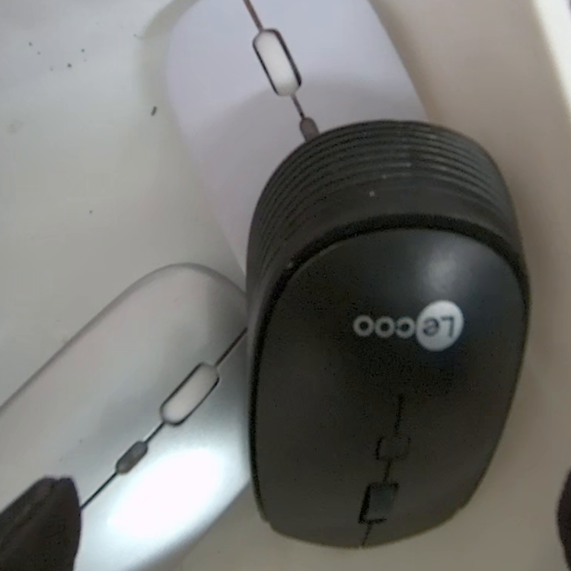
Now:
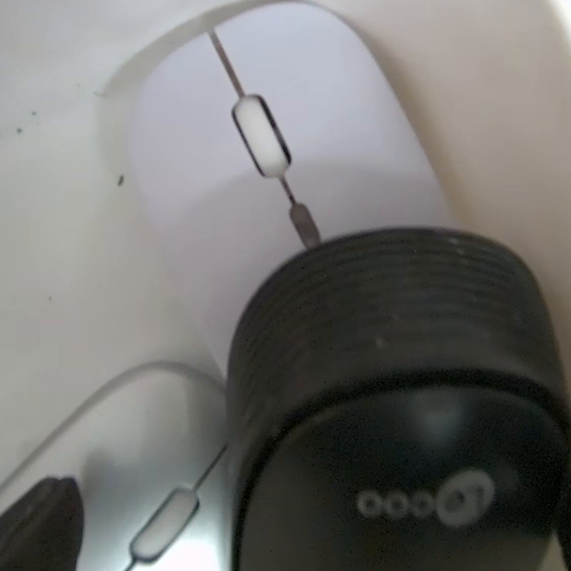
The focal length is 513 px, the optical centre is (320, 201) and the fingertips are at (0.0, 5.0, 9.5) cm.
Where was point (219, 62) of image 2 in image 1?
[242, 3]
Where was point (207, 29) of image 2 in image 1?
out of view
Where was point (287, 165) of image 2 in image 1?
[298, 85]
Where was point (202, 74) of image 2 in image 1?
[228, 14]
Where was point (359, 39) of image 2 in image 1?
out of view
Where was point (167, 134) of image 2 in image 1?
[201, 68]
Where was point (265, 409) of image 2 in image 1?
[281, 251]
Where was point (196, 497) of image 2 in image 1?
[217, 373]
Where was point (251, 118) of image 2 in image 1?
[268, 47]
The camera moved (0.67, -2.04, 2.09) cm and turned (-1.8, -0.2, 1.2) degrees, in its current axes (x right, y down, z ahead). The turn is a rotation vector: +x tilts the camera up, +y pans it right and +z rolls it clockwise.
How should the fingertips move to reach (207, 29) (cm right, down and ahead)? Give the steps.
Same point in image 1: out of view, so can't triangulate
Depth ≈ 10.9 cm
Right of the camera ≈ -2.4 cm
Down from the camera ≈ -3.4 cm
From the fingertips = (right, down, depth) - fingertips = (-2.4, -3.4, 10.9) - (0.0, 5.0, 9.5) = (-2.4, -8.4, 1.4) cm
Would closing now pinch that exact spot? no
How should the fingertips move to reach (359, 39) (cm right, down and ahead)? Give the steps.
Same point in image 1: out of view, so can't triangulate
Depth ≈ 11.0 cm
Right of the camera ≈ 0.9 cm
Down from the camera ≈ -3.2 cm
From the fingertips = (right, down, depth) - fingertips = (0.9, -3.2, 11.0) - (0.0, 5.0, 9.5) = (0.9, -8.2, 1.5) cm
Would closing now pinch that exact spot? no
